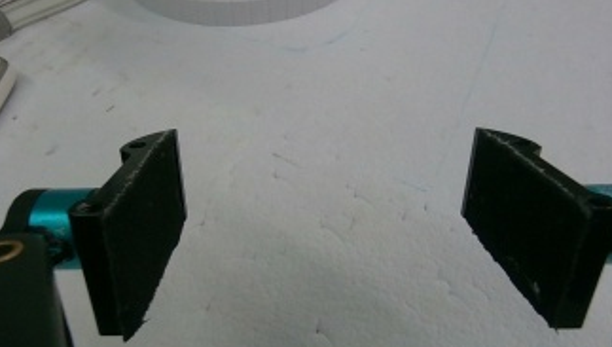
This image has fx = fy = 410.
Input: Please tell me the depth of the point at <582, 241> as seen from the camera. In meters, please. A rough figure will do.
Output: 0.07m
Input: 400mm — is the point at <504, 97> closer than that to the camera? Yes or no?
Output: Yes
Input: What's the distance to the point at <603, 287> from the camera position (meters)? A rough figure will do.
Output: 0.14m
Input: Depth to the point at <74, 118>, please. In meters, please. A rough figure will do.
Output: 0.19m
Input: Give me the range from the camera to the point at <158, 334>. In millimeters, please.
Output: 132mm
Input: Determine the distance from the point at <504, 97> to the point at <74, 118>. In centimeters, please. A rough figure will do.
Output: 20cm
